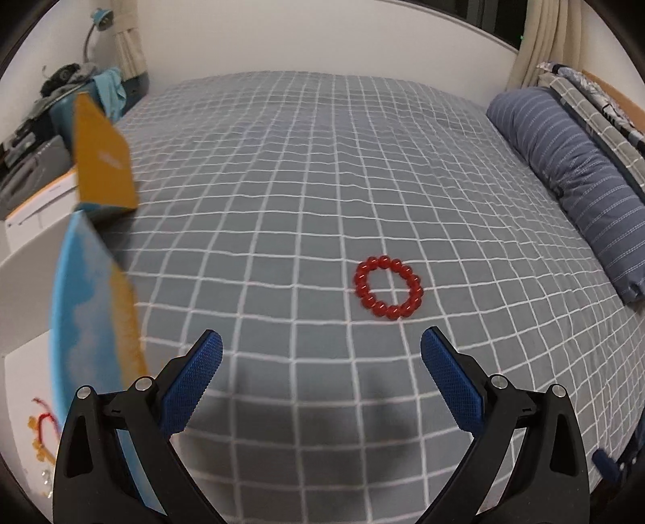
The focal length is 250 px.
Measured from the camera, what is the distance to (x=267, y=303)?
0.22m

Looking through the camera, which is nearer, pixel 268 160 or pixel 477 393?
pixel 477 393

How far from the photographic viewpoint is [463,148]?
0.55 meters

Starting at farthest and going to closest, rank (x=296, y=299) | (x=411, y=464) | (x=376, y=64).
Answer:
1. (x=376, y=64)
2. (x=296, y=299)
3. (x=411, y=464)

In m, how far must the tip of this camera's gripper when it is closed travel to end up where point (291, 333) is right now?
0.08

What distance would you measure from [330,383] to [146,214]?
34.0 cm

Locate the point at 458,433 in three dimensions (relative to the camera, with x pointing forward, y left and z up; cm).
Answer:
(14.9, -11.7, -14.3)

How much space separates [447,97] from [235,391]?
1109 millimetres

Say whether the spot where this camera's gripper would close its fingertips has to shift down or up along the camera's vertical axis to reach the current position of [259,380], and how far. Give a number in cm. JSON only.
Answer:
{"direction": "down", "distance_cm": 5.6}

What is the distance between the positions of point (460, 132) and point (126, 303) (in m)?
0.91

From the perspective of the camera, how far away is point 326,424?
0.16 meters

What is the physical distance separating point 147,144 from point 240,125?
0.26 metres

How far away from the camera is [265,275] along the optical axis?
0.24 metres

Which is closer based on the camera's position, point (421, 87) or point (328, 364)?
point (328, 364)

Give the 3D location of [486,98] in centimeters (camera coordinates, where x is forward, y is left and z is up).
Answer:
(75.4, -76.3, 76.5)

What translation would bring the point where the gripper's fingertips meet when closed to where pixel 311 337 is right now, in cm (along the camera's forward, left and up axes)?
(7.4, 0.7, -2.7)

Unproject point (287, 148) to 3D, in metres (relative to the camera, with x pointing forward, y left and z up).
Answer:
(0.435, 0.064, 0.221)

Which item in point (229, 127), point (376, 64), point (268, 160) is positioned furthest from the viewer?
point (376, 64)

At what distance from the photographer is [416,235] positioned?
0.984 ft

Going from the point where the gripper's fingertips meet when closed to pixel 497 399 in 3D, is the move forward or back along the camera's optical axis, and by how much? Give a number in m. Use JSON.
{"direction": "back", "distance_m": 0.077}

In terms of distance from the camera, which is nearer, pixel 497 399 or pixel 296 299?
pixel 497 399

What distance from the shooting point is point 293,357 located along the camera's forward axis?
7.51 inches

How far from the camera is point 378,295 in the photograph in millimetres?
237

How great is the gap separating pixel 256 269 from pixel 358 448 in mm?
189

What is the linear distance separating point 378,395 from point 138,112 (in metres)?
1.07

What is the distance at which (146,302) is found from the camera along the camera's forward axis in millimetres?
207

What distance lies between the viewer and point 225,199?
12.64 inches
